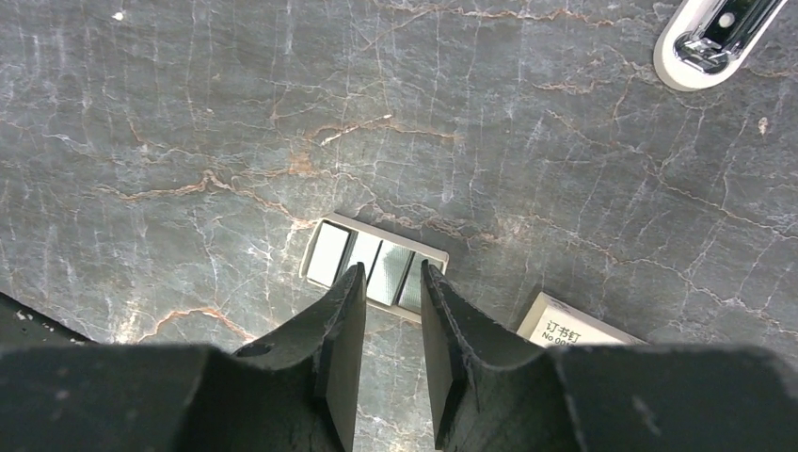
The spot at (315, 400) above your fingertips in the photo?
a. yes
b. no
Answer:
b. no
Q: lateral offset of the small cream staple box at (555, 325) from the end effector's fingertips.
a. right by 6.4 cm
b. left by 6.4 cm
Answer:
a. right by 6.4 cm
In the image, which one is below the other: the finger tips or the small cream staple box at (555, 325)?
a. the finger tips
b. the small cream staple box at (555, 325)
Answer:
b. the small cream staple box at (555, 325)
